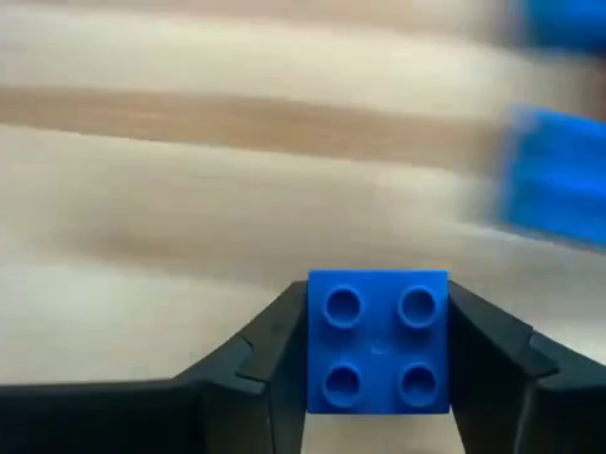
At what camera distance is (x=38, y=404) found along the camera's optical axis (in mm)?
37

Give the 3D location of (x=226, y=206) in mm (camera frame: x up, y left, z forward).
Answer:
(7, 24, 134)

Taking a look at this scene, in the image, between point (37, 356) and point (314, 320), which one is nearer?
point (314, 320)

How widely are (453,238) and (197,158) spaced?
8.6cm

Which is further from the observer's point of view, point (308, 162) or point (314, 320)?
point (308, 162)

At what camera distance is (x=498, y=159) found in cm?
12.5

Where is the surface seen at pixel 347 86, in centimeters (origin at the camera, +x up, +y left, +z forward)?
(4.6, -1.5, 13.3)

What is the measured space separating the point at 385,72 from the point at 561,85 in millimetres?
57

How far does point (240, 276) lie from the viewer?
0.430 feet

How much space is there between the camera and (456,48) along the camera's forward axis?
13.0 centimetres

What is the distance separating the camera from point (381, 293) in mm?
88

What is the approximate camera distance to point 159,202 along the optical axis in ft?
0.449

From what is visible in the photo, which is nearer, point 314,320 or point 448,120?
point 314,320

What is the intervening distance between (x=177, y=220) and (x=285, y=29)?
0.239 ft

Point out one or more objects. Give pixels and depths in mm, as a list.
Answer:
- small blue block (378, 341): 87 mm

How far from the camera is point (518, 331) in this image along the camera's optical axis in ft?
0.235

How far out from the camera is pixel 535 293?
0.392 feet

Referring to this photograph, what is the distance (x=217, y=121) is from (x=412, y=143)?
2.51 inches
